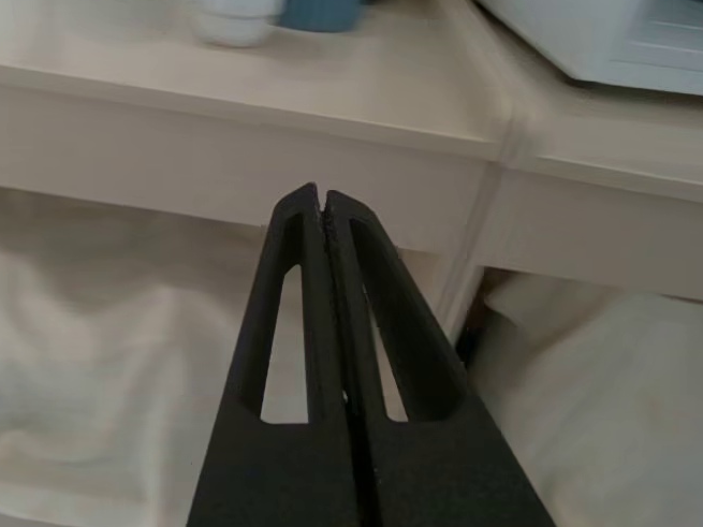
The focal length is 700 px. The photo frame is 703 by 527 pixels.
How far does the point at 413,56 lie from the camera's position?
0.64m

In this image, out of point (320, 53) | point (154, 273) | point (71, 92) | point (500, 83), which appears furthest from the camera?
point (154, 273)

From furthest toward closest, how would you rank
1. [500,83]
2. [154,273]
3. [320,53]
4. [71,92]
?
[154,273] → [320,53] → [500,83] → [71,92]

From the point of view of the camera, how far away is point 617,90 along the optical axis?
0.67 meters

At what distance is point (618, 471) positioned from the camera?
0.84 metres

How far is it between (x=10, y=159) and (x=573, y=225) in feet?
1.41

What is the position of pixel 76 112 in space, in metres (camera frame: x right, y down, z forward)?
(-0.197, -0.109, 0.482)

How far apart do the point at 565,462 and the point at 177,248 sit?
1.638ft

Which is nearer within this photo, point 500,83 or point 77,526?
point 500,83

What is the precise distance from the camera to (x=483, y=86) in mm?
537

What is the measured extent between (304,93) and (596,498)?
0.59m

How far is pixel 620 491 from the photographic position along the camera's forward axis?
0.84 m

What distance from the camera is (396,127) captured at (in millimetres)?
500

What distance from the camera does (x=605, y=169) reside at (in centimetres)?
52.1

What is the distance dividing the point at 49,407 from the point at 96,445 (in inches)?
2.68

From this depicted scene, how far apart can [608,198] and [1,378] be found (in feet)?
2.07

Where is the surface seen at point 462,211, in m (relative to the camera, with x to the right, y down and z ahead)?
(0.081, -0.040, 0.549)

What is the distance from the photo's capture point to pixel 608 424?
2.668 feet

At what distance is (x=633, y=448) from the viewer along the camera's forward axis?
824 mm

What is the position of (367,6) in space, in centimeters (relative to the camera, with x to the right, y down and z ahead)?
(1.5, -27.3, 74.6)

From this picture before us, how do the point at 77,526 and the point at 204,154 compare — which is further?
the point at 77,526

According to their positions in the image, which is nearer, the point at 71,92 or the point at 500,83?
the point at 71,92

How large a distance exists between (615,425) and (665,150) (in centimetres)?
36.1
